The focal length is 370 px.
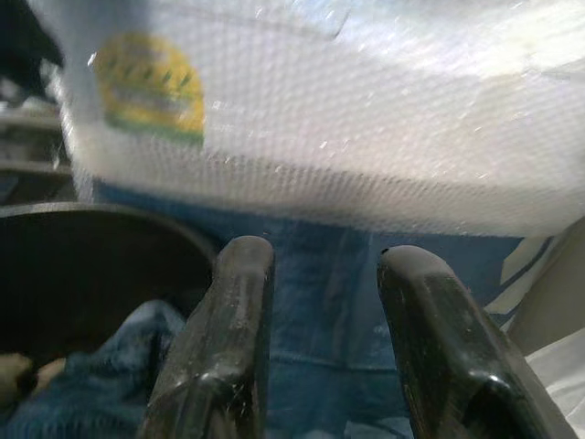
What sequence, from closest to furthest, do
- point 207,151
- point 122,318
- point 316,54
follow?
point 316,54 → point 207,151 → point 122,318

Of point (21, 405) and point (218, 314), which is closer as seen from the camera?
point (218, 314)

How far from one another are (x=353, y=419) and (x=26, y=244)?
0.451 meters

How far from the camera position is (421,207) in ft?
1.119

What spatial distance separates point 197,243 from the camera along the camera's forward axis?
0.330 meters

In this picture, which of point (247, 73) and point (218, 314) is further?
point (247, 73)

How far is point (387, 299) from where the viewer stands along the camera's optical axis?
91mm

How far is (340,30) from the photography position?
0.243 metres

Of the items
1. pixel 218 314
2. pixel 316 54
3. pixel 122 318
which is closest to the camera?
pixel 218 314

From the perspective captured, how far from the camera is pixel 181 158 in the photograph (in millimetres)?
313

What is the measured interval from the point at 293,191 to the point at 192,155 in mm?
93

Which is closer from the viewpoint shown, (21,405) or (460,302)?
(460,302)

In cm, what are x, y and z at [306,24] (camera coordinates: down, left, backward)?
(-13.0, -0.9, -24.0)

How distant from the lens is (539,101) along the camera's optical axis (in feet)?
0.922

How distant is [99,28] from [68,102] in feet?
0.242

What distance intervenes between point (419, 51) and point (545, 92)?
111 millimetres

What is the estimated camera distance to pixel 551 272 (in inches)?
17.85

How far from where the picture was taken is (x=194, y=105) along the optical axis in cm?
27.9

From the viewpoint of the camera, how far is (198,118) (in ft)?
0.936

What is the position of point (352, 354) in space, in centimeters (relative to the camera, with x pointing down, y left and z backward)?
(16.5, -7.3, -45.4)

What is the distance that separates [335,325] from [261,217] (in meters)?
0.167

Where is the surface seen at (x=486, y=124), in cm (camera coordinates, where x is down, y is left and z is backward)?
(-7.6, -15.2, -28.8)
